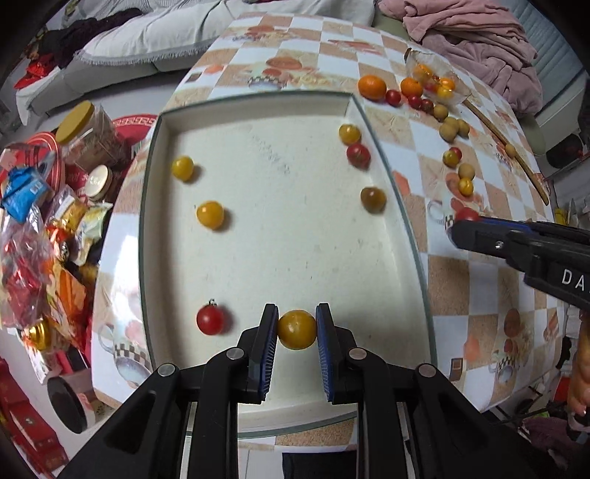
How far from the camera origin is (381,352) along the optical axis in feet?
0.564

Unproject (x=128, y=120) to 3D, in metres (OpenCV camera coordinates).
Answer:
(-0.472, -0.368, 0.424)

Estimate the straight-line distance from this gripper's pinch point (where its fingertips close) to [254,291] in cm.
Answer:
5.3

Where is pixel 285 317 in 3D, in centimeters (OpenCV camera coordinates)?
(-0.6, 3.2, 10.9)

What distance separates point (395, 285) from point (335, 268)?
0.058 meters

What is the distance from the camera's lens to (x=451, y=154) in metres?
0.219

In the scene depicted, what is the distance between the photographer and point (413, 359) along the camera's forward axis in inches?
6.70

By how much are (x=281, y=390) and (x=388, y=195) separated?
0.615 ft

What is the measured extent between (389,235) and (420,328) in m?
0.087

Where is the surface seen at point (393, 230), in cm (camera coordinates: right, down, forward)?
(8.5, -1.9, 18.7)

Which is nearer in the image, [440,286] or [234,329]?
[234,329]

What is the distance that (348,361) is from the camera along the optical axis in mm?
72

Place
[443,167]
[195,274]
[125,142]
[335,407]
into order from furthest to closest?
1. [125,142]
2. [443,167]
3. [195,274]
4. [335,407]

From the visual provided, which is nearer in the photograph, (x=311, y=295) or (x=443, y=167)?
(x=311, y=295)

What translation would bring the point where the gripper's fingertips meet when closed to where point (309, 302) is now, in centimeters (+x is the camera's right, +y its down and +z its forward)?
(1.0, 0.5, 4.4)

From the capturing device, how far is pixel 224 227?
0.181 metres

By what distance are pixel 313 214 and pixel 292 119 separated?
0.117 m

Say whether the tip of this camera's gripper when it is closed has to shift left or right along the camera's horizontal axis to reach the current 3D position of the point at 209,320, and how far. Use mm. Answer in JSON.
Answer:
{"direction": "left", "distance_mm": 61}

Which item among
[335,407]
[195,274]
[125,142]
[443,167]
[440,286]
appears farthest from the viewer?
[125,142]

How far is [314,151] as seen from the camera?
0.687 ft

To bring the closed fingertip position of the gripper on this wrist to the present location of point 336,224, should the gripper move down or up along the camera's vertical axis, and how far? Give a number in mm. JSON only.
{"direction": "up", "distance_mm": 58}

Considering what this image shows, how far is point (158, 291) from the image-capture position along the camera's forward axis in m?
0.154

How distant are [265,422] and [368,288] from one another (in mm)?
137

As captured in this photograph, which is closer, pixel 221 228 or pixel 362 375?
pixel 362 375

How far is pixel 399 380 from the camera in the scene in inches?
2.54

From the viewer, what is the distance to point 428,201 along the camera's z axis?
216 mm

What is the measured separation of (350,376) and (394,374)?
1.7 cm
